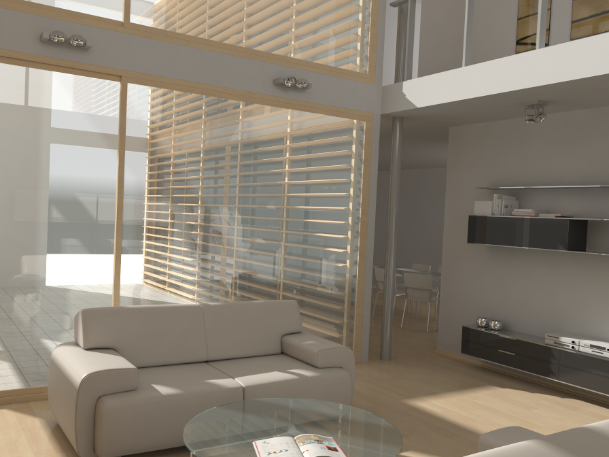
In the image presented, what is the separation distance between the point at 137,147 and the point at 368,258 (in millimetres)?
2714

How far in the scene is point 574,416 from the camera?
4.98 meters

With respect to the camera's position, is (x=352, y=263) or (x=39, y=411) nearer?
(x=39, y=411)

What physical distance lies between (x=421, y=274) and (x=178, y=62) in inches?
212

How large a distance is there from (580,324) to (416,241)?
740 centimetres

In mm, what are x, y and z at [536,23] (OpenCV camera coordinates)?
(2379, -2099, 6178)

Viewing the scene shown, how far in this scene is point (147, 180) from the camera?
5191mm

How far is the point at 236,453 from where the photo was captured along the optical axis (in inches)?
117

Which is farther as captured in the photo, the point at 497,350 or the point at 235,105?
the point at 497,350

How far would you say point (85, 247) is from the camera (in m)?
4.96

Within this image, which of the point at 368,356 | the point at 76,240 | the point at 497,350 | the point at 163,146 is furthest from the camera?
the point at 368,356

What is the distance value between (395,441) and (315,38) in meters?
4.16

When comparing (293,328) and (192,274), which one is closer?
(293,328)

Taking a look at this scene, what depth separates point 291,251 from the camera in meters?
6.00

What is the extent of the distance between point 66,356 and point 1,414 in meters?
0.91

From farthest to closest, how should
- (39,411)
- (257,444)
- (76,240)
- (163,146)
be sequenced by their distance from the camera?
(163,146)
(76,240)
(39,411)
(257,444)

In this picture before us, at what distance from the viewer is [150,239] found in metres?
5.23

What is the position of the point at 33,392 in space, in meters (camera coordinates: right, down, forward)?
(-2.15, 1.30, 4.79)

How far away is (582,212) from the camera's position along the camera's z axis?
18.7 feet

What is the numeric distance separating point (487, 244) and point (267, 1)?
327cm

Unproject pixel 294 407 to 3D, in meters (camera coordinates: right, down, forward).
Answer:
(-0.06, 1.11, 3.73)

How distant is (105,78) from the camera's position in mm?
4994

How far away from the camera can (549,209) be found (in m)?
5.99
